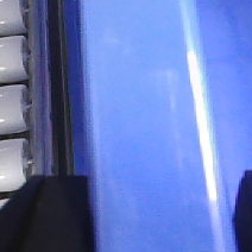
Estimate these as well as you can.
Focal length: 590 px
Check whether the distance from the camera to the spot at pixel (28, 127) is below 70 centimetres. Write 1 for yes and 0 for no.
1
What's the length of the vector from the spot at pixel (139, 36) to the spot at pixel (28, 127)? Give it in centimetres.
Close to 28.7 centimetres.
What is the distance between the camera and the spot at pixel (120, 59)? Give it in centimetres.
Close to 10.3 centimetres.
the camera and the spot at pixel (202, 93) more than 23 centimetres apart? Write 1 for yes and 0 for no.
0
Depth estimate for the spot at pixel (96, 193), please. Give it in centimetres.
About 9.6 centimetres.
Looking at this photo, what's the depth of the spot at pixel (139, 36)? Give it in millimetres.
104 millimetres or so.
